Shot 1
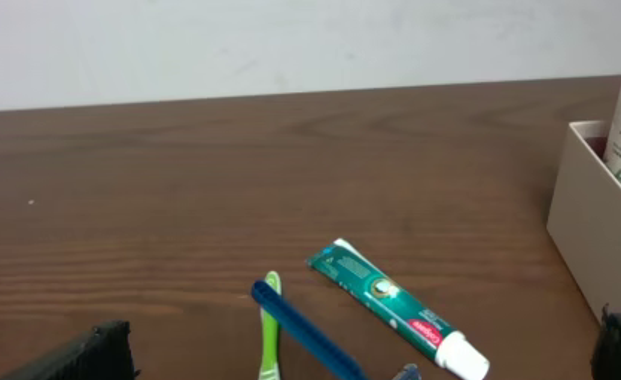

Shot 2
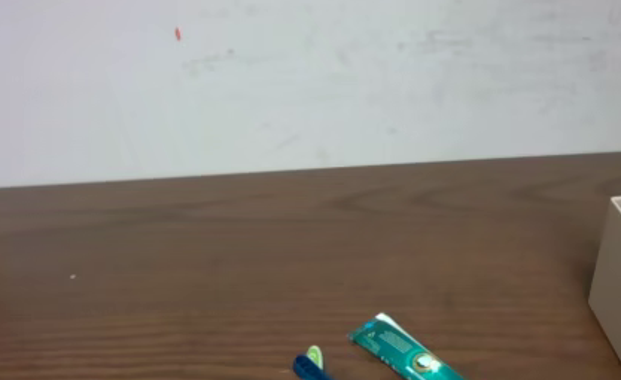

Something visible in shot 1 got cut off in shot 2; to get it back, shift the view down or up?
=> Down.
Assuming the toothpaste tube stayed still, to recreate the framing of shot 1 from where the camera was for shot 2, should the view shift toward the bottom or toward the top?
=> Toward the bottom.
